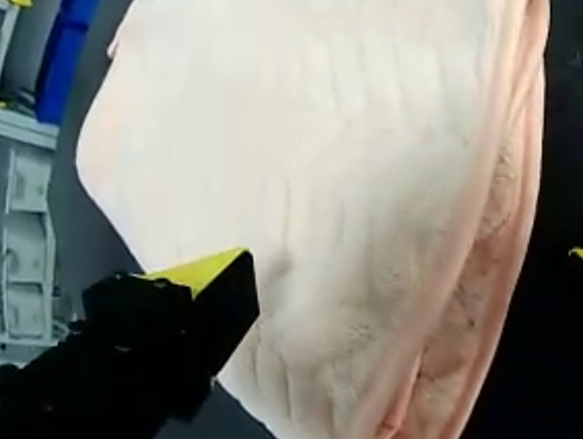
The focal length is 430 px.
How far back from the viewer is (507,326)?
0.124m

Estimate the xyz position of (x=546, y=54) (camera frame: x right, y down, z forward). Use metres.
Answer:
(0.080, -0.051, 0.113)

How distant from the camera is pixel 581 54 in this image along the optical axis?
10.4 cm

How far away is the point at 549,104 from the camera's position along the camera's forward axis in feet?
0.370

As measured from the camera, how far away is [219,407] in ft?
0.846

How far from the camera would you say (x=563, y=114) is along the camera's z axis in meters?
0.109

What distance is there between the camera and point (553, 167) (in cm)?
11.3

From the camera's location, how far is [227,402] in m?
0.250

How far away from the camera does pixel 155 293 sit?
0.082m

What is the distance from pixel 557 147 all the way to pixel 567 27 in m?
0.041

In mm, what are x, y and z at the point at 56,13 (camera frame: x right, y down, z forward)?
(-1175, -834, 1672)

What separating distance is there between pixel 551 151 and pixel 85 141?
0.353 meters

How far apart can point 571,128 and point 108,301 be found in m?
0.129

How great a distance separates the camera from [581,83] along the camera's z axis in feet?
0.342

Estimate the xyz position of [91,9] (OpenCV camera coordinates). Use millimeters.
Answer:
(-806, -703, 1384)

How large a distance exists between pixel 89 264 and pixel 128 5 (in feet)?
1.035
